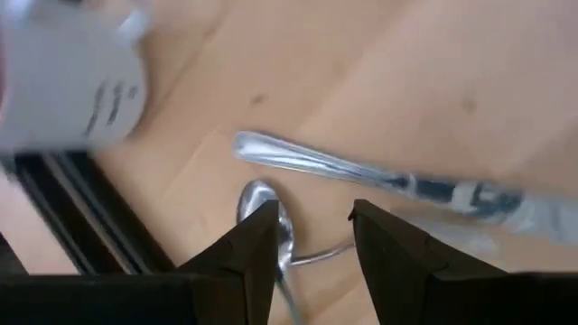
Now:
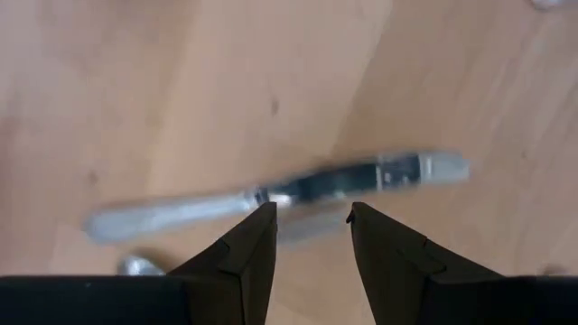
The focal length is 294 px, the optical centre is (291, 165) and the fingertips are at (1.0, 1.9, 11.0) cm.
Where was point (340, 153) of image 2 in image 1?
[510, 179]
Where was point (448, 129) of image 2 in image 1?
out of view
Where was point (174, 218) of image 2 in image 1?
[312, 166]
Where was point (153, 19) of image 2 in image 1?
out of view
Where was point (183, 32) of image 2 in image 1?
out of view
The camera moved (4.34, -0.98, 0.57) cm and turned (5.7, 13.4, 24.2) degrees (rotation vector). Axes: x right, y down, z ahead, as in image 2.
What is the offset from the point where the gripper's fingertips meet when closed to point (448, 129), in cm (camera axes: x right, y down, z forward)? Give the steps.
Same point in image 1: out of view, so can't triangulate
Depth by eye ≈ 14.6 cm
Right of the camera = (x - centre x) · depth / focal length = (448 - 291) · 14.6 / 294 = 7.8 cm
Down from the camera = (y - centre y) · depth / focal length = (129 - 165) · 14.6 / 294 = -1.8 cm
From the fingertips = (right, down, depth) - fingertips = (7.8, -1.8, 14.6) - (1.0, 1.9, 11.0) = (6.8, -3.7, 3.6) cm
Between the fingers? no
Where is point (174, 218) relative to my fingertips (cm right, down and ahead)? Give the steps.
Same point in image 1: (312, 166)
Lens distortion: small
Without the rotation = (312, 166) rotated by (-5.7, -13.4, -24.2) degrees = (249, 200)
Disparity in x = 249 - 174 = 75 px
Pixels from centre = 249 - 291 = -42 px
Depth = (focal length · move right - pixels from centre · move ahead) / disparity = (294 · 4.34 - (-42) · 0.57) / 75 = (1275.96 - (-23.94)) / 75 = 1299.9 / 75 = 17.3 cm
Right of the camera = (x - centre x) · depth / focal length = (174 - 291) · 17.3 / 294 = -6.9 cm
Down from the camera = (y - centre y) · depth / focal length = (218 - 165) · 17.3 / 294 = 3.1 cm
From the fingertips = (right, down, depth) - fingertips = (-6.9, 3.1, 17.3) - (1.0, 1.9, 11.0) = (-7.9, 1.2, 6.3) cm
Between the fingers? no
